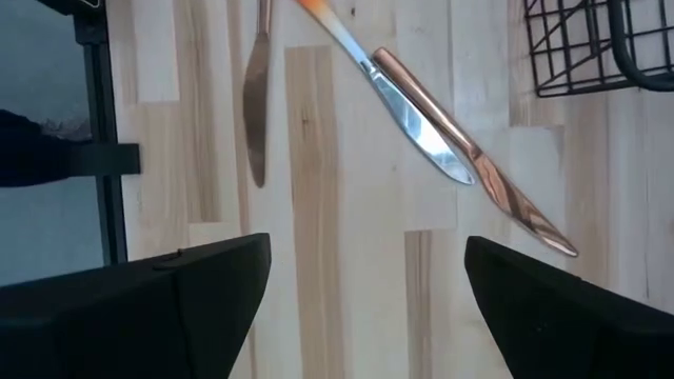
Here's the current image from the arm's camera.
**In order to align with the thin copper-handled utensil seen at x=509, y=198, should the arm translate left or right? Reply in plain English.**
My answer: right.

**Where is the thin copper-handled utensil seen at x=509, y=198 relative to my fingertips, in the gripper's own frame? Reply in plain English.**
Go 128 millimeters right, 46 millimeters down and 161 millimeters forward.

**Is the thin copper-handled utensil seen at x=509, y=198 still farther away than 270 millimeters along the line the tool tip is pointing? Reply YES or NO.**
NO.

